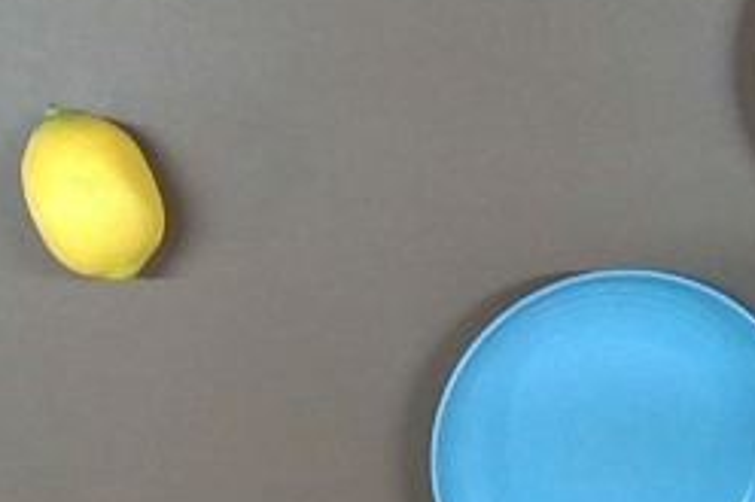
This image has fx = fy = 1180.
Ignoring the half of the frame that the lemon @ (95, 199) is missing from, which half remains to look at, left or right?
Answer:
Left
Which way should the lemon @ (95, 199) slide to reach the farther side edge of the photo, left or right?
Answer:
Right
